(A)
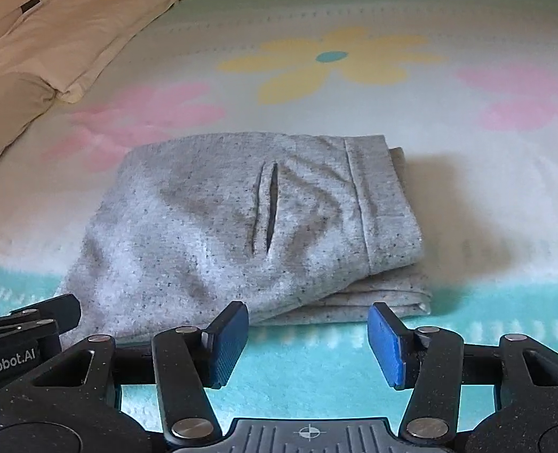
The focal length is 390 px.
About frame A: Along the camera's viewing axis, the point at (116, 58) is 72.7 centimetres out.
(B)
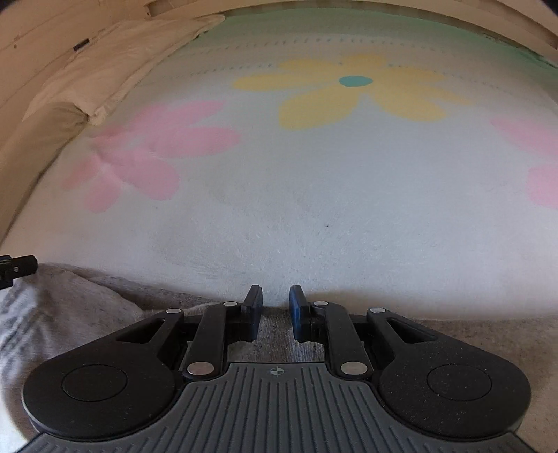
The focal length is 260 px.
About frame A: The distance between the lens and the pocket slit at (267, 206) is 34.2 centimetres.
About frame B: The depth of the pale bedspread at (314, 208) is 20.7 centimetres.
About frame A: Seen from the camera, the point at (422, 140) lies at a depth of 38.8 centimetres.
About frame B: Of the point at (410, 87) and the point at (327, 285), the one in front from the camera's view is the point at (327, 285).
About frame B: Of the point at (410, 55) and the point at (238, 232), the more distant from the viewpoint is the point at (410, 55).
